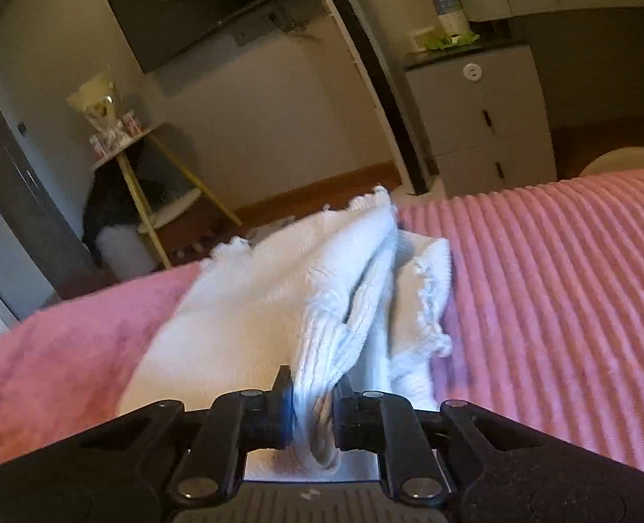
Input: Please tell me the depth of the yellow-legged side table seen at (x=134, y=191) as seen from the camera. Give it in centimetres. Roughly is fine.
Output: 159 cm
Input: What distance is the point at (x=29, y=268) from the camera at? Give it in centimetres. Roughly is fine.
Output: 263 cm
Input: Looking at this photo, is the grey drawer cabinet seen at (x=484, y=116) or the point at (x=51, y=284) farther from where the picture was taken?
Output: The point at (x=51, y=284)
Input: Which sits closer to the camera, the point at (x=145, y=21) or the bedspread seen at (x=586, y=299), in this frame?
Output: The bedspread seen at (x=586, y=299)
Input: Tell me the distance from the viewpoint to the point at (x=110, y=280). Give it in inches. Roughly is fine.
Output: 91 in
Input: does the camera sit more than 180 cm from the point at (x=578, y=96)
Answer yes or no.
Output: No
